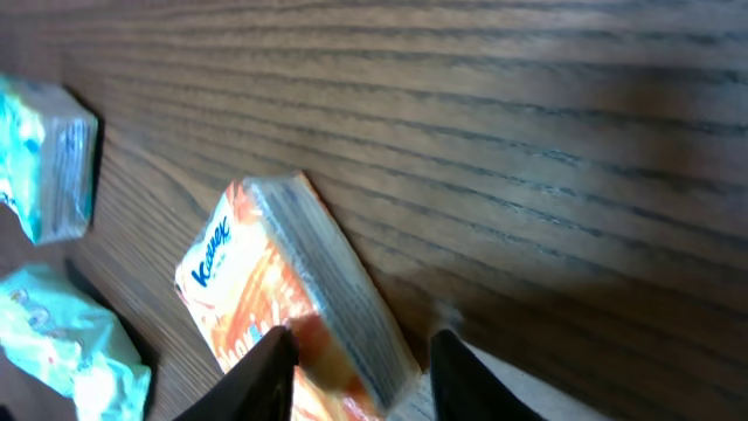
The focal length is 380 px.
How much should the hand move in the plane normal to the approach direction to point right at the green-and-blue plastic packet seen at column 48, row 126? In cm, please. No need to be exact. 15 cm left; 3 cm up
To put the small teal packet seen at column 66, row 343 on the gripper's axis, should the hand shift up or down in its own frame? down
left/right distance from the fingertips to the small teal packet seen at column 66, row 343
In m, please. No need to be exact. 0.16 m left
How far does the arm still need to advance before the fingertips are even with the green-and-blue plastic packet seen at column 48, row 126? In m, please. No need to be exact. approximately 0.10 m
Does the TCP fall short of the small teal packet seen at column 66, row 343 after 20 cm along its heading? no
